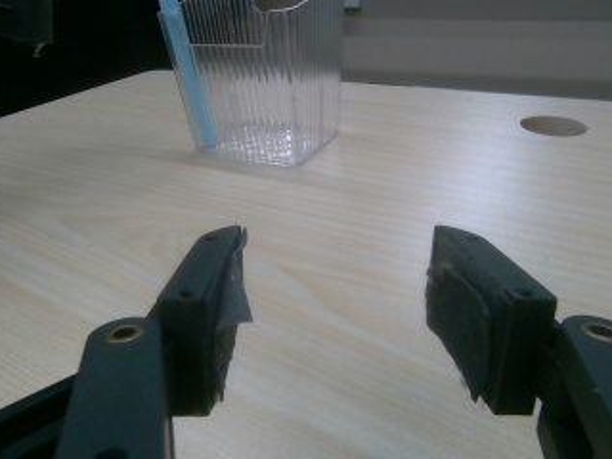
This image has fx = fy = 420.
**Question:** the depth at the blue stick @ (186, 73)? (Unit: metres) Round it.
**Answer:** about 0.30 meters

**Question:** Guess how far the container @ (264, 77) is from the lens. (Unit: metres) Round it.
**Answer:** about 0.27 meters

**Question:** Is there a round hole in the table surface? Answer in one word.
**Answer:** Yes

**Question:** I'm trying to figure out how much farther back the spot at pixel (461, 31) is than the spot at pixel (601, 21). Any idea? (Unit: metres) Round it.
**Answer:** about 0.18 meters

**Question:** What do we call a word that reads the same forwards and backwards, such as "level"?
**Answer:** A word that reads the same in both directions is called a palindrome.

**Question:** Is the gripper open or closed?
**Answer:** It is open.

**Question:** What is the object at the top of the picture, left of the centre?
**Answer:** It is a clear, ribbed plastic container with a light-blue strip at one side.

